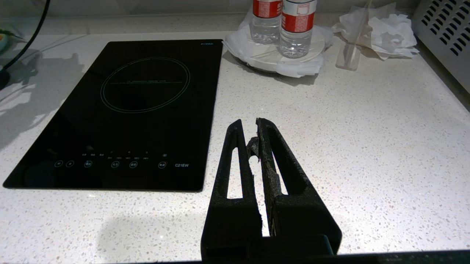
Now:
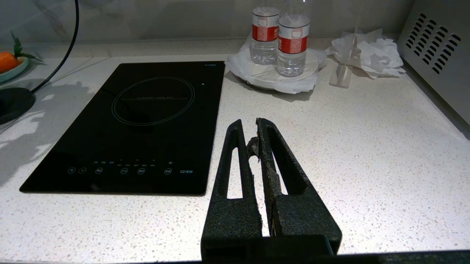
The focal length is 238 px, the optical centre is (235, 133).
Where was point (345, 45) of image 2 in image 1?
[354, 22]
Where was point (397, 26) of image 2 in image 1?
[413, 0]
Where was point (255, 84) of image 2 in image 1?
[255, 66]
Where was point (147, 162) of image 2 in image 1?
[139, 155]
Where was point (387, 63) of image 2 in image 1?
[399, 42]
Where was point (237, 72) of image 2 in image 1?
[236, 52]
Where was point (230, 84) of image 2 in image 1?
[228, 66]
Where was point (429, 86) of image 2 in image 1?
[444, 68]
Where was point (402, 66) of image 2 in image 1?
[416, 45]
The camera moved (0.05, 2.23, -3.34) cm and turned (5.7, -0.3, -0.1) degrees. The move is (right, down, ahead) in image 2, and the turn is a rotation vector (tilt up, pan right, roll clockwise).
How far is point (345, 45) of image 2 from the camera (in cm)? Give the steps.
Match in image 1: (354, 22)
Lens distortion: small
With the camera's turn undone = (354, 22) rotated by (-5.7, 0.3, 0.1) degrees = (351, 50)
Disparity in x = 351 - 345 = 6 px, too small to triangulate
Estimated depth: about 62.4 cm
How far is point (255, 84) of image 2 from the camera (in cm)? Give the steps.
Match in image 1: (255, 66)
Lens distortion: small
With the camera's turn undone = (255, 66) rotated by (-5.7, 0.3, 0.1) degrees = (256, 91)
Disparity in y = 91 - 84 = 7 px, too small to triangulate
Estimated depth: about 54.9 cm
